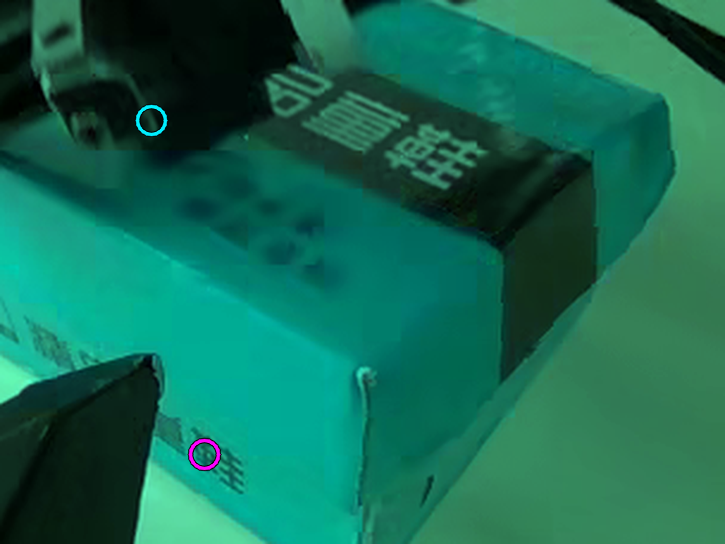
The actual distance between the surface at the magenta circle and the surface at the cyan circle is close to 8.4 cm.
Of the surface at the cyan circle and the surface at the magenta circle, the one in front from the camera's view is the surface at the cyan circle.
